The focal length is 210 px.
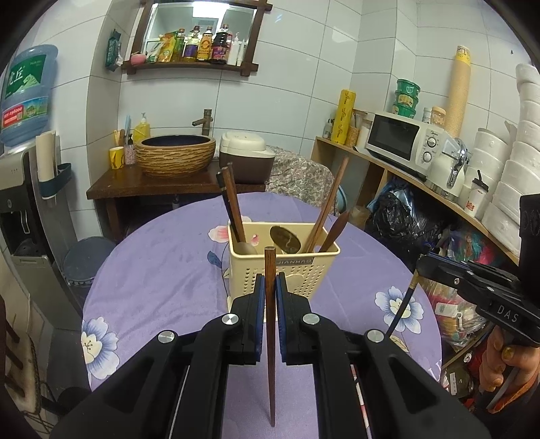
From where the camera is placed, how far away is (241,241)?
0.264 meters

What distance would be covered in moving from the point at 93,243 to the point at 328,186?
3.916 ft

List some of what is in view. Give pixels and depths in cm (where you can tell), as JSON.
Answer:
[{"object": "rice cooker", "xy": [245, 155], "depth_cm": 75.0}, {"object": "long chopstick", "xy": [329, 206], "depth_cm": 30.5}, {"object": "woven basin", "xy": [176, 155], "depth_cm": 71.0}, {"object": "wooden spoon handle", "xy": [334, 230], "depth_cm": 27.1}, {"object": "cream perforated utensil holder", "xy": [287, 270]}, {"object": "microwave", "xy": [400, 138], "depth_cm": 81.6}]

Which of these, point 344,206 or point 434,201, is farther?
point 344,206

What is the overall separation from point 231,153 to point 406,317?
2.530 feet

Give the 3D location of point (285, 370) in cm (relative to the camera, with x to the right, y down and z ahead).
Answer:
(2.2, 21.1, 25.2)

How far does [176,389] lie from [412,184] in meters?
0.940

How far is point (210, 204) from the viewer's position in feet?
1.966

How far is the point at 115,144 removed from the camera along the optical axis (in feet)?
2.781

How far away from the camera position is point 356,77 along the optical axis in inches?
43.03

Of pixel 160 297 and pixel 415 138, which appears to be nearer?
pixel 160 297

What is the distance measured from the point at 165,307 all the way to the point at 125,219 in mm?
764

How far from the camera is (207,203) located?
603 mm

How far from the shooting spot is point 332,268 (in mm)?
468

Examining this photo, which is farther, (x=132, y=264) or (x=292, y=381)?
(x=132, y=264)

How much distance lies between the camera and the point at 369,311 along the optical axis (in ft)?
1.213

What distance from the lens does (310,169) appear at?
0.913 m

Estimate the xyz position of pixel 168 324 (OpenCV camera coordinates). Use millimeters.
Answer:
(-163, 156, 276)
